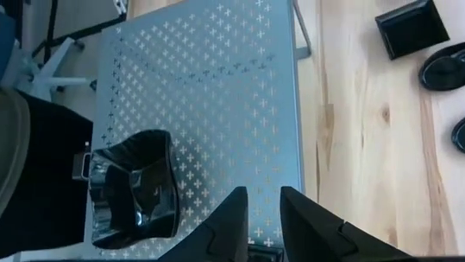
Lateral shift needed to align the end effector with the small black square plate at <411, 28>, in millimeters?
right 190 millimeters
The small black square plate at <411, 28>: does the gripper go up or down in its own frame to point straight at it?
up
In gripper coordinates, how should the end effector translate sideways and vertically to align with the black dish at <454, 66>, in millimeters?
right 223 millimeters, then up 38 millimeters
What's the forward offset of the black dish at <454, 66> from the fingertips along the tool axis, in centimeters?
22.5 centimeters
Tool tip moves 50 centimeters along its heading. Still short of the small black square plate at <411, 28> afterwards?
no
